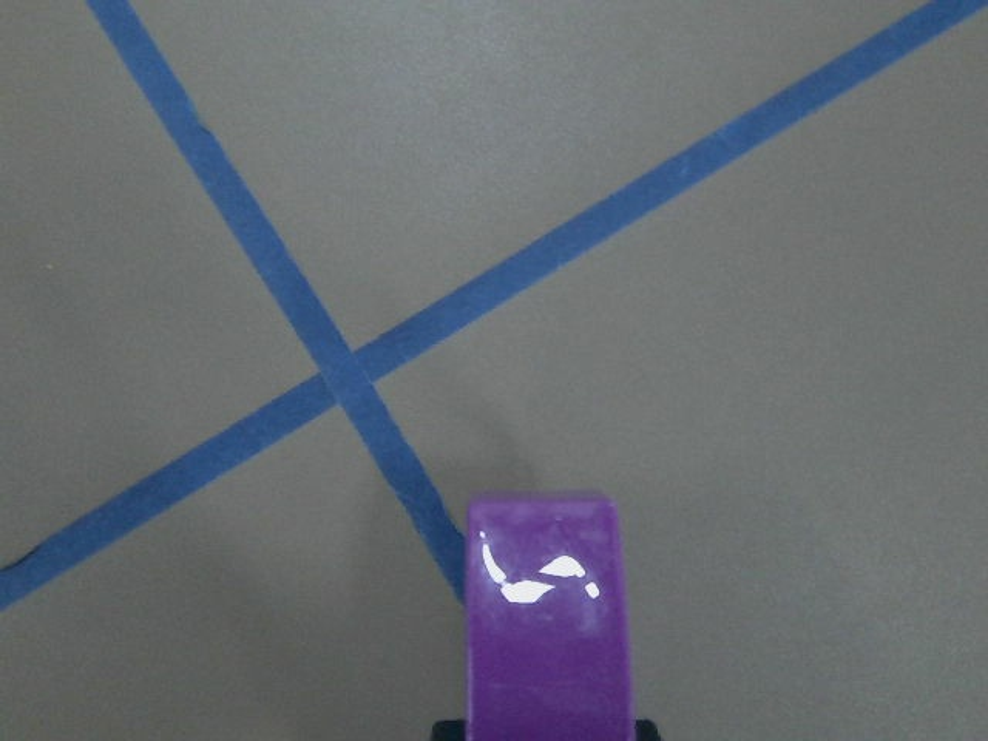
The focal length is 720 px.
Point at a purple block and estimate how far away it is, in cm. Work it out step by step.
Position in the image: (547, 621)
Endpoints: (468, 619), (626, 617)
Size in pixels = sqrt((626 - 468)^2 + (619 - 617)^2) = 158 px
Physical size ≈ 3.1 cm
Distance = focal length * physical size / size in pixels = 720 * 3.1 / 158 = 14.1 cm
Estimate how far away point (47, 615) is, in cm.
18.2
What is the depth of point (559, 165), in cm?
19.9
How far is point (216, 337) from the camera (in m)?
0.19
